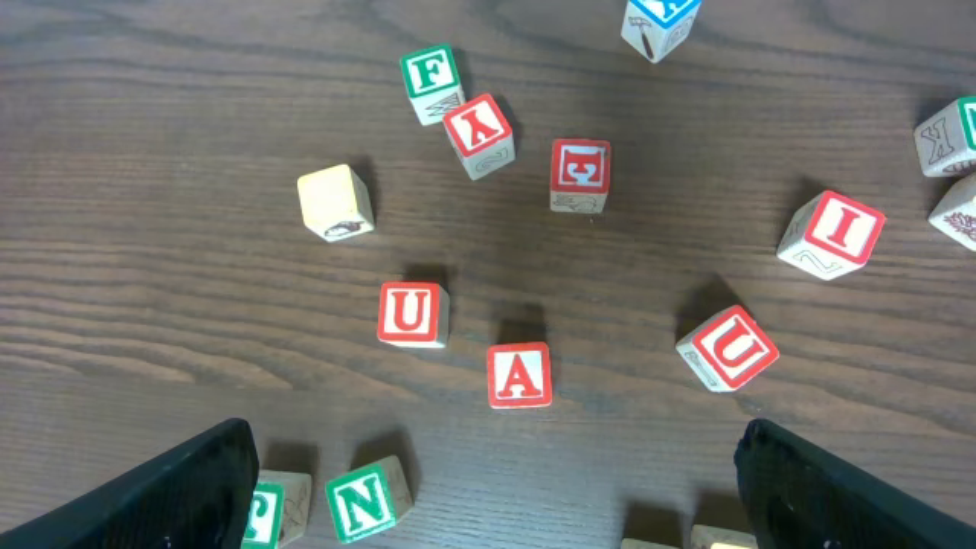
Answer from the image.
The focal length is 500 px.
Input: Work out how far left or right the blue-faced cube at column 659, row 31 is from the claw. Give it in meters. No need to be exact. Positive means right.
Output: 0.10
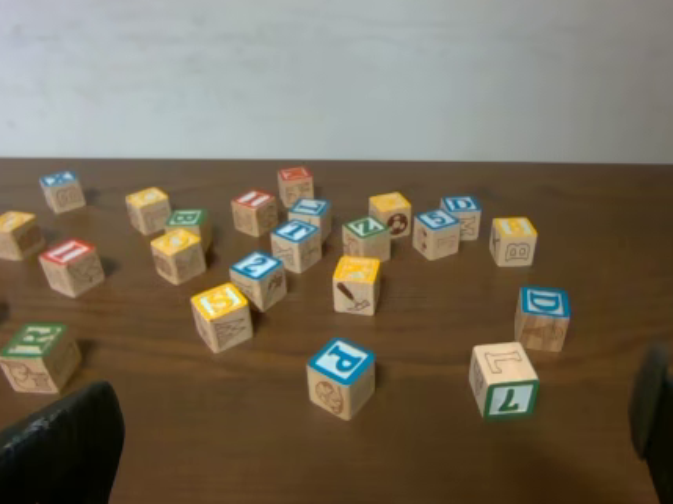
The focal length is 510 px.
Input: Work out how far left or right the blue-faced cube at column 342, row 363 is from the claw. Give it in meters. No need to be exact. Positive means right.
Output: -0.02
